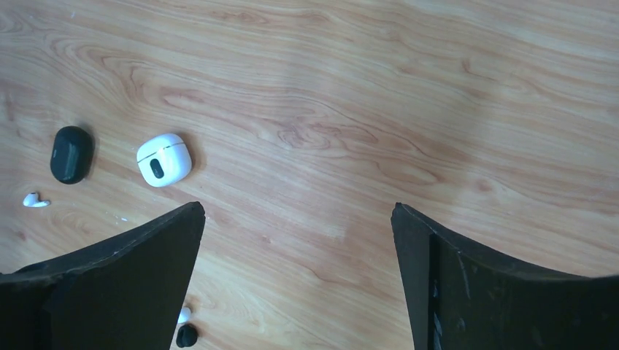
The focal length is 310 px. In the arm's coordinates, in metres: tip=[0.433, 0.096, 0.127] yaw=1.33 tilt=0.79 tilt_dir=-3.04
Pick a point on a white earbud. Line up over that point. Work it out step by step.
White earbud: at (31, 200)
Where the gripper would land: (344, 176)
Gap right in the picture: about -0.392 m
Gap up in the picture: about -0.046 m
Picture right, in the arm's axes = (cos(yaw), sin(yaw)) = (cos(1.33), sin(1.33)) = (0.238, 0.971)
Picture up, in the arm's axes = (-sin(yaw), cos(yaw)) = (-0.971, 0.238)
Move = gap right * picture right + gap up * picture up = -0.392 * (0.238, 0.971) + (-0.046) * (-0.971, 0.238) = (-0.049, -0.392) m
New position = tip + move = (0.433, 0.096) + (-0.049, -0.392) = (0.384, -0.296) m
Length of the move = sqrt((-0.049)^2 + (-0.392)^2) = 0.395 m
Lined up before the move (within 0.02 m)? 0.395 >= 0.02, so no
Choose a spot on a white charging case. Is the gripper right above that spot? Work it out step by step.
White charging case: at (164, 160)
Where the gripper would land: (344, 176)
Gap right in the picture: about -0.160 m
Gap up in the picture: about 0.012 m
Picture right, in the arm's axes = (cos(yaw), sin(yaw)) = (cos(1.33), sin(1.33)) = (0.238, 0.971)
Picture up, in the arm's axes = (-sin(yaw), cos(yaw)) = (-0.971, 0.238)
Move = gap right * picture right + gap up * picture up = -0.160 * (0.238, 0.971) + 0.012 * (-0.971, 0.238) = (-0.050, -0.153) m
New position = tip + move = (0.433, 0.096) + (-0.050, -0.153) = (0.383, -0.057) m
Length of the move = sqrt((-0.050)^2 + (-0.153)^2) = 0.161 m
Lined up (within 0.02 m)? 0.161 >= 0.02, so no
